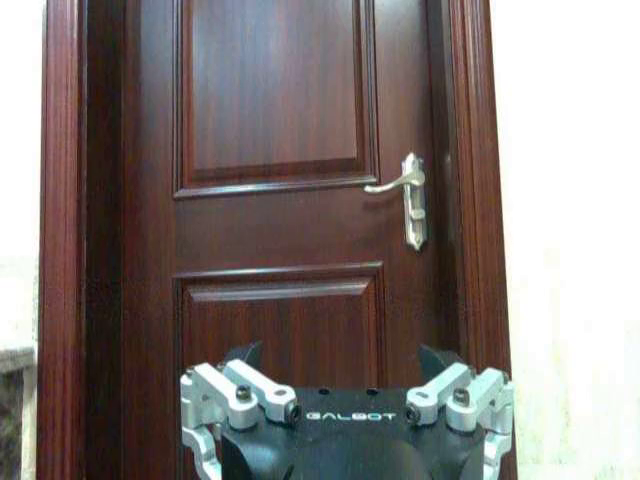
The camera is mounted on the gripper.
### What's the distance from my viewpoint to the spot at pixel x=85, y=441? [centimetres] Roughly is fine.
Around 59 cm.

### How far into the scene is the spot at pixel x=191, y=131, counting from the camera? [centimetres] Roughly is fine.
It's 71 cm away.

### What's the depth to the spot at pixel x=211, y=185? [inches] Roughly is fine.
28 in.

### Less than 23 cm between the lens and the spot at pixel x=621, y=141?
no

